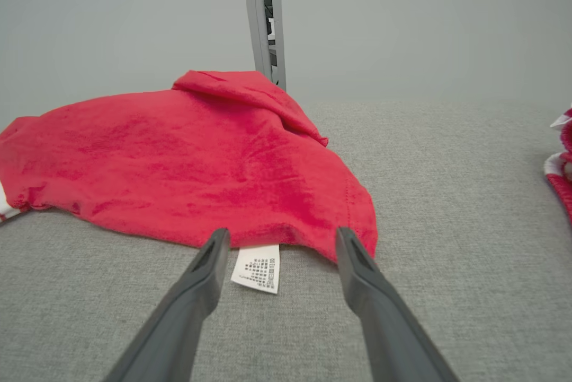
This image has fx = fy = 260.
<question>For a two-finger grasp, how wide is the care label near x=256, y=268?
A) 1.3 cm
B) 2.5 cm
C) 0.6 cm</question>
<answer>B</answer>
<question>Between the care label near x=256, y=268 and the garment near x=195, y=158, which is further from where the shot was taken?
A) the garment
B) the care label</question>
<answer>A</answer>
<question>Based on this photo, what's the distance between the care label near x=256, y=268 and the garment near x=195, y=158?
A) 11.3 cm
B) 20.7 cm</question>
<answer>A</answer>
